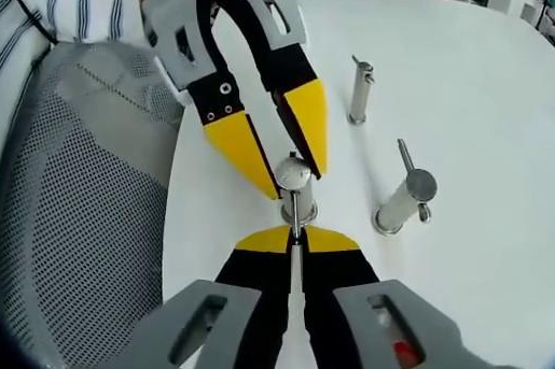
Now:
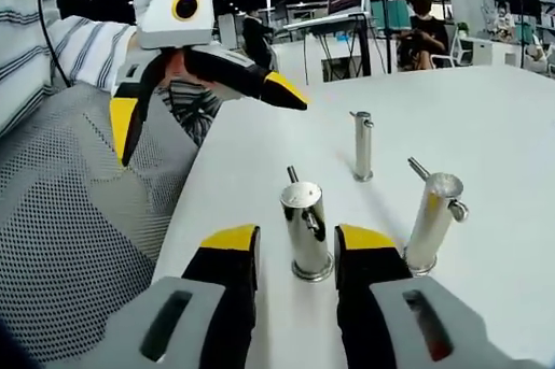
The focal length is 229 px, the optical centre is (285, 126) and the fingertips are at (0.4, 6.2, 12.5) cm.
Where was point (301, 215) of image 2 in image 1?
[289, 194]
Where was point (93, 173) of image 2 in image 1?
[93, 117]
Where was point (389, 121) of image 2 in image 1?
[392, 54]
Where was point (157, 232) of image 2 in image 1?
[157, 142]
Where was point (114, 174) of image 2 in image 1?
[115, 110]
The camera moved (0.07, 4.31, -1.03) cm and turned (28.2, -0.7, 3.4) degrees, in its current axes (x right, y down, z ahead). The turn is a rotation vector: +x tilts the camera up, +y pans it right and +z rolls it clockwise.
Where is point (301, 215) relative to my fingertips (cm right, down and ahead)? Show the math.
Match in image 1: (289, 194)
Lens distortion: small
Corrected for the turn = (289, 194) rotated by (-28.2, 0.7, -3.4) degrees = (303, 352)
Disparity in y = 352 - 215 = 137 px
Pixels from centre = 352 - 126 = 226 px
Depth = (focal length × move down - pixels from centre × move ahead) / disparity = (229 × 4.31 - 226 × (-1.03)) / 137 = (986.99 - (-232.78)) / 137 = 1219.77 / 137 = 8.9 cm
Right of the camera ≈ 0.7 cm
Down from the camera ≈ 3.7 cm
Offset = (right, down, depth) - fingertips = (0.7, 3.7, 8.9) - (0.4, 6.2, 12.5) = (0.3, -2.5, -3.6) cm
If I closed now, would that point be between the fingertips? no
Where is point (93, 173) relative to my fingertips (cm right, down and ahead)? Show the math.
Match in image 1: (93, 117)
Lens distortion: too large to triangulate
Depth ≈ 16.3 cm
Right of the camera ≈ -19.1 cm
Down from the camera ≈ 4.7 cm
Offset = (right, down, depth) - fingertips = (-19.1, 4.7, 16.3) - (0.4, 6.2, 12.5) = (-19.5, -1.5, 3.8) cm
If I closed now, would that point be between the fingertips? no
